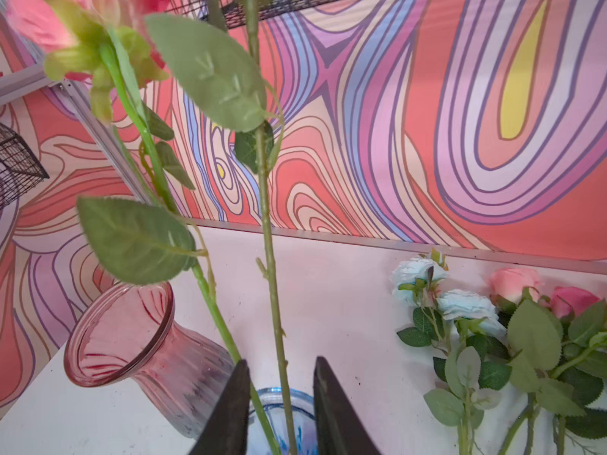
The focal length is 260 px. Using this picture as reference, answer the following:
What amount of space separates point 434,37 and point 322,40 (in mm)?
134

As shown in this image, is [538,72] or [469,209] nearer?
[538,72]

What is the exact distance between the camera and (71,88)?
0.471m

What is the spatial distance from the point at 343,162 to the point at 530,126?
23.6 centimetres

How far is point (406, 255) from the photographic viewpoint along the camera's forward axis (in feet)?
1.555

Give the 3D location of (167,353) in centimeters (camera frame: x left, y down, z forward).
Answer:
(12.8, 11.1, 22.7)

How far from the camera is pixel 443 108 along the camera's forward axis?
1.179 ft

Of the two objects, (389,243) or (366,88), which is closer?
(366,88)

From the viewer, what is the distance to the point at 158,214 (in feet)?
0.361

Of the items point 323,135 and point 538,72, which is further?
point 323,135

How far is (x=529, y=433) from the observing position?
0.943ft

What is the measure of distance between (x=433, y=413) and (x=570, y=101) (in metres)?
0.359

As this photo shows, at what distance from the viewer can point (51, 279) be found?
0.487 metres

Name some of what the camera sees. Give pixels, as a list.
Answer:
- pink-tinted glass vase (132, 339)

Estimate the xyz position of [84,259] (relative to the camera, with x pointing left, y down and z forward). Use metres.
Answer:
(0.512, 0.071, 0.545)

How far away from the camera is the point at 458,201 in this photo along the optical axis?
1.435ft

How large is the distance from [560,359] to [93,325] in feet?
1.660

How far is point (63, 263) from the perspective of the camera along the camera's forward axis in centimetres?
50.5
